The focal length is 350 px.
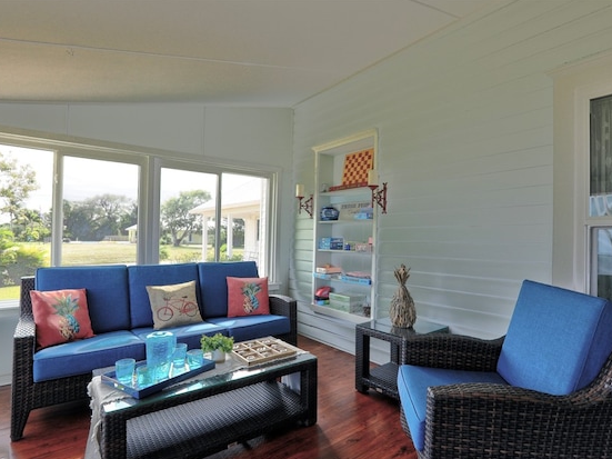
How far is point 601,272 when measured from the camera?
2109 millimetres

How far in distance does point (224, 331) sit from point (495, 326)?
2.18 meters

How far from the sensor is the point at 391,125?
348 centimetres

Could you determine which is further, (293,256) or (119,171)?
(293,256)

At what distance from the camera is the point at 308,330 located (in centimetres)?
448

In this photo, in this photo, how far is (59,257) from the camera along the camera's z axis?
3448mm

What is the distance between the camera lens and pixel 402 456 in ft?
6.53

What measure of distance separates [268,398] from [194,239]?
2.35 meters

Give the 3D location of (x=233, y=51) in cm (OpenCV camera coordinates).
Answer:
(-57, -142, 281)

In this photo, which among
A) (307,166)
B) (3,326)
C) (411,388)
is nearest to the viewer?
(411,388)

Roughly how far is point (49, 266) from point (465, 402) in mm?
3724

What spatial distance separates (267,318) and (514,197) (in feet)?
7.75

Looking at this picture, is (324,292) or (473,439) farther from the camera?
(324,292)

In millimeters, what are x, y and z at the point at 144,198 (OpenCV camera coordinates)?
(-1766, -341, 3908)

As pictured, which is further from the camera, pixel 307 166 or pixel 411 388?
pixel 307 166

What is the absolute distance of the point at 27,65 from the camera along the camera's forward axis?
252 cm

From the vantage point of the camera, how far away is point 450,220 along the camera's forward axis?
2.92 meters

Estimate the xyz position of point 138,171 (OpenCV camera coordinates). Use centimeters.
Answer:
(-184, -63, 391)

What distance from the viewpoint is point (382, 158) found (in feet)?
11.6

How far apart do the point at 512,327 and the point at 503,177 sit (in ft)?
3.80

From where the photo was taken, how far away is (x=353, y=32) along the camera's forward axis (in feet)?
9.35

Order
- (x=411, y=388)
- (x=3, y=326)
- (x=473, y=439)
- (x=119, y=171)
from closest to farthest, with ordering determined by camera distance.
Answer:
(x=473, y=439) → (x=411, y=388) → (x=3, y=326) → (x=119, y=171)

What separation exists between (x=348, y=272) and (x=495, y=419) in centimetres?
275
